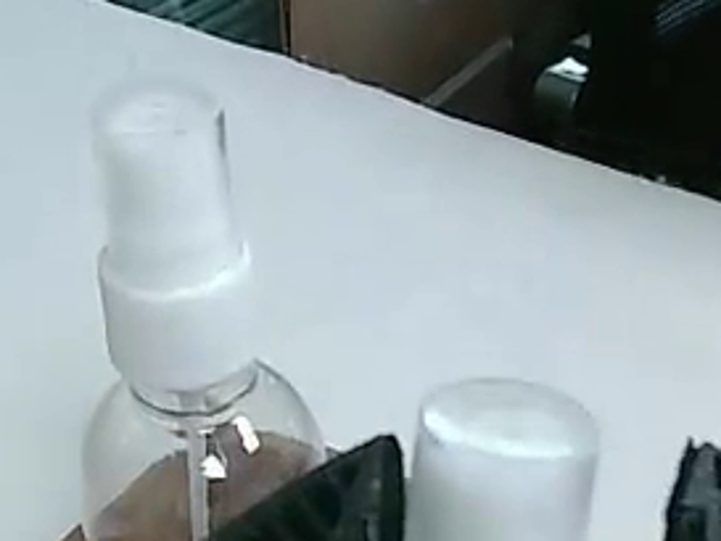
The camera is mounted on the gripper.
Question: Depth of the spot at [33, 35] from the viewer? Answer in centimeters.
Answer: about 55.1 centimeters

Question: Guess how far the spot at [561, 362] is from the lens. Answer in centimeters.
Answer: about 37.2 centimeters

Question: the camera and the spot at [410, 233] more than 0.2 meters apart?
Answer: yep

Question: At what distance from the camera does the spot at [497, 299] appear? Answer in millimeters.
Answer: about 399 millimeters

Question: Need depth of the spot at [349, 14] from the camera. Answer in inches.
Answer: about 52.6 inches

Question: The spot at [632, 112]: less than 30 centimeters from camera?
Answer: nope

